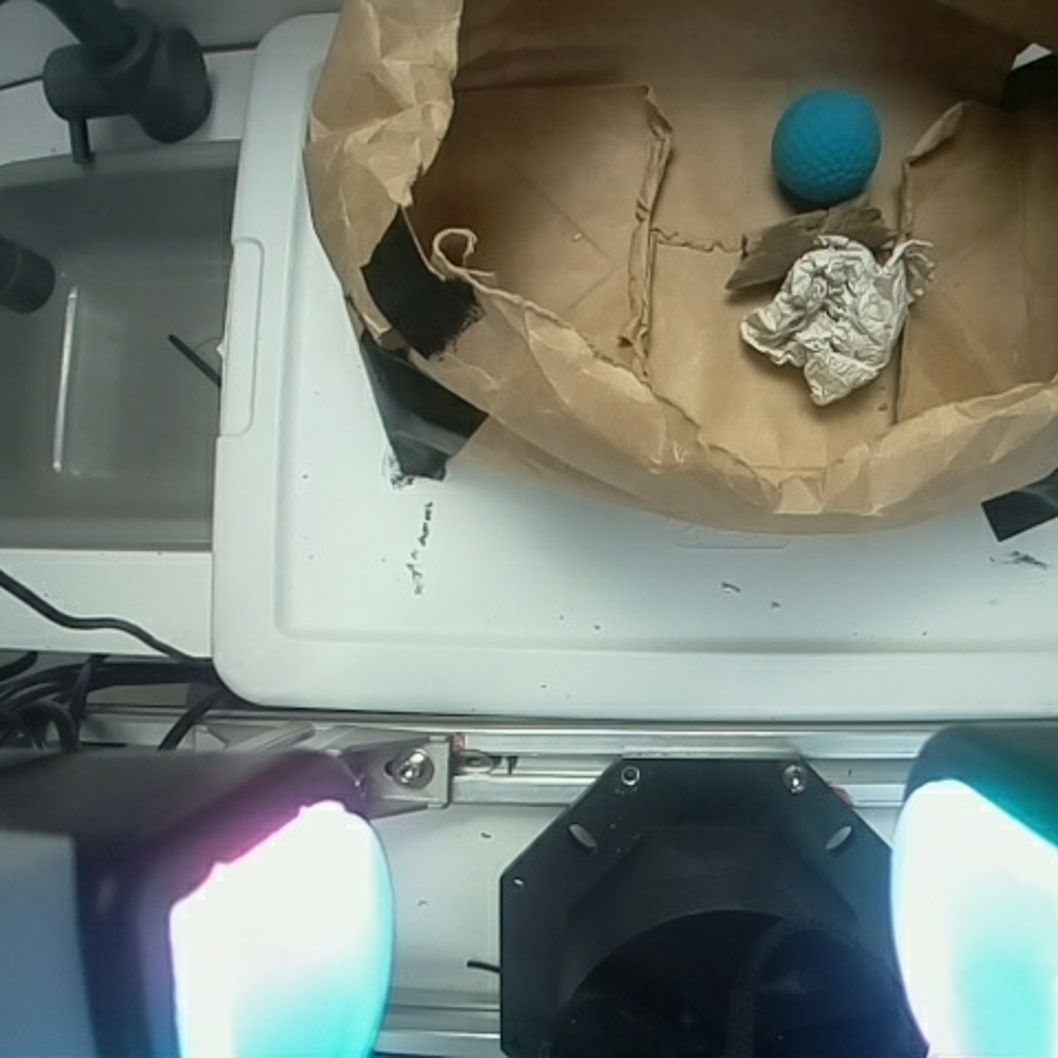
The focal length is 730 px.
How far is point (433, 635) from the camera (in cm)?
28.2
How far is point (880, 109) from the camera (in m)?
0.287
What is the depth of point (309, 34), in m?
0.301
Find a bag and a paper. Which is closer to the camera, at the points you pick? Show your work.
Bag: at (668, 455), depth: about 15.8 cm
Paper: at (836, 314), depth: about 26.3 cm
Compare the depths: 15.8 < 26.3
Closer to the camera: bag
